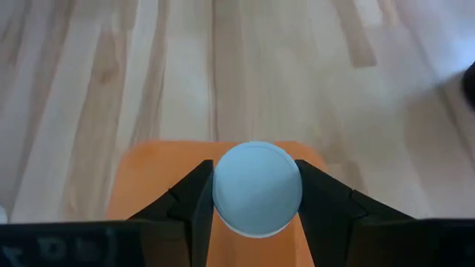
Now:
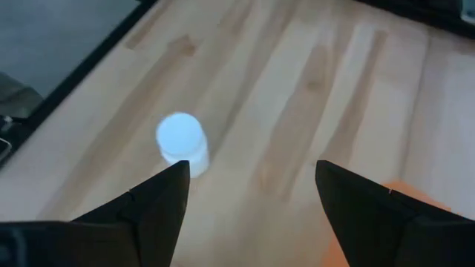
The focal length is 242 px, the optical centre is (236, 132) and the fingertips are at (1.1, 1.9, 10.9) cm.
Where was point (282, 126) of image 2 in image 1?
[83, 134]
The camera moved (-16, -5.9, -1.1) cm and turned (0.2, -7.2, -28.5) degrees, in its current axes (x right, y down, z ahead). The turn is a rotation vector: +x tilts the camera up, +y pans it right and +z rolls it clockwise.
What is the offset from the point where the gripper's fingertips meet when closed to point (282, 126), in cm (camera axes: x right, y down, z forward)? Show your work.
Same point in image 1: (83, 134)
Lens distortion: small
Corrected for the turn = (83, 134) rotated by (-0.2, 7.2, 28.5) degrees = (137, 73)
Disparity in x = 137 - 282 = -145 px
Pixels from centre = 137 - 236 = -99 px
Depth = (focal length * move right - pixels from centre * move ahead) / disparity = (242 * (-16) - (-99) * (-1.1)) / (-145) = (-3872 - 108.9) / (-145) = -3980.9 / (-145) = 27.5 cm
Right of the camera = (x - centre x) * depth / focal length = (282 - 236) * 27.5 / 242 = 5.2 cm
Down from the camera = (y - centre y) * depth / focal length = (126 - 132) * 27.5 / 242 = -0.7 cm
From the fingertips = (right, down, depth) - fingertips = (5.2, -0.7, 27.5) - (1.1, 1.9, 10.9) = (4.1, -2.6, 16.6) cm
Between the fingers? no
